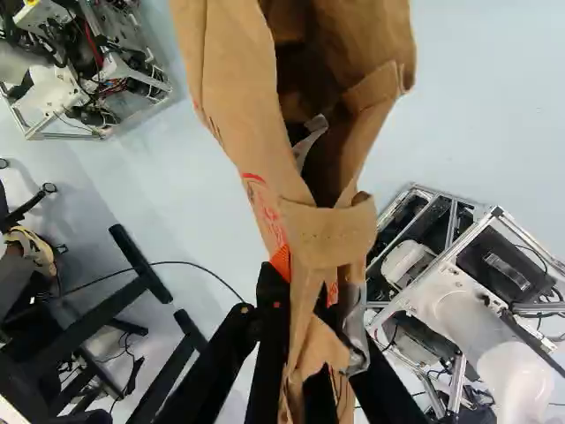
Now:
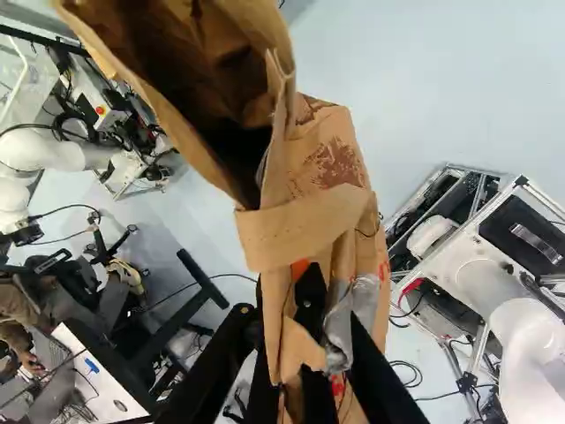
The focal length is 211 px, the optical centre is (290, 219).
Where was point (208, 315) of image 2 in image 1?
[143, 310]
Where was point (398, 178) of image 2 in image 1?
[388, 177]
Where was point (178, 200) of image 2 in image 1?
[122, 161]
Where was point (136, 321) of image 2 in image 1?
[42, 310]
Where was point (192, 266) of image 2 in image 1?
[129, 247]
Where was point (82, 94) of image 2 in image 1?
out of view
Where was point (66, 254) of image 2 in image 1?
out of view
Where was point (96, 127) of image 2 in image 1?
[17, 20]
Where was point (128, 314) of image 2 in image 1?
[31, 300]
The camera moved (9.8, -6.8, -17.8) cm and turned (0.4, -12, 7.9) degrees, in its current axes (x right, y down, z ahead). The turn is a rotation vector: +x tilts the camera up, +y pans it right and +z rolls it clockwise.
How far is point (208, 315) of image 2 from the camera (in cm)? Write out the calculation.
Same point in image 1: (143, 310)
Lens distortion: small
Corrected for the turn = (143, 310) rotated by (-0.4, 12, -7.9) degrees = (213, 317)
Parallax in x = 213 - 208 = 5 px, too small to triangulate
Depth ~ 181.5 cm
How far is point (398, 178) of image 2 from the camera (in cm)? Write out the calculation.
Same point in image 1: (388, 177)
Lens distortion: small
Corrected for the turn = (388, 177) rotated by (-0.4, 12, -7.9) degrees = (440, 155)
Parallax in x = 440 - 398 = 42 px
Pixels from centre = 440 - 290 = 150 px
Depth = (focal length * move right - pixels from centre * move ahead) / parallax = (211 * 9.8 - 150 * (-17.8)) / 42 = (2067.8 - (-2670)) / 42 = 4737.8 / 42 = 112.8 cm
